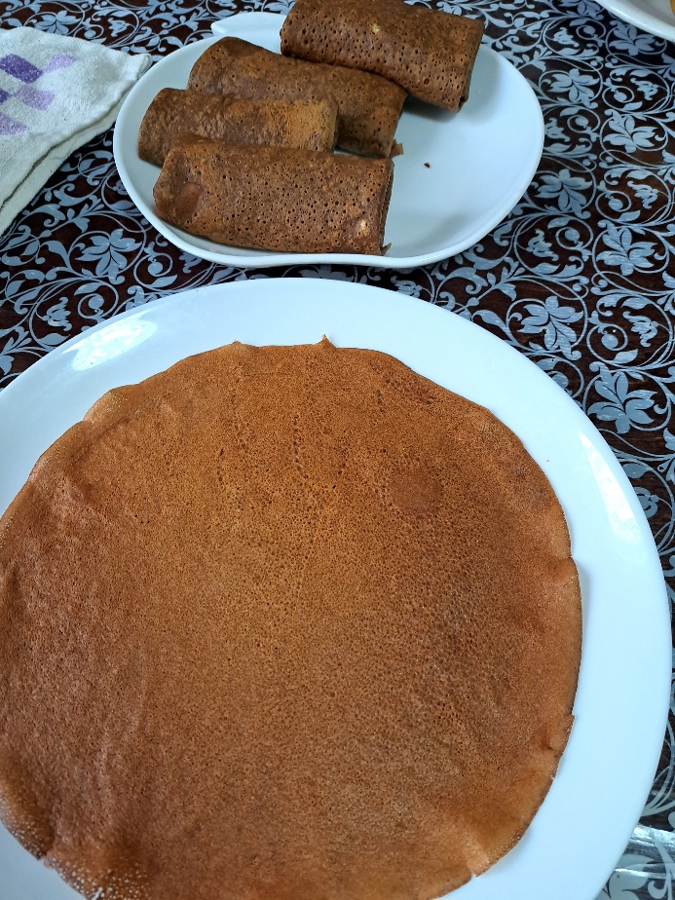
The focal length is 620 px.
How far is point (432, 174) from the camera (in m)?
0.340
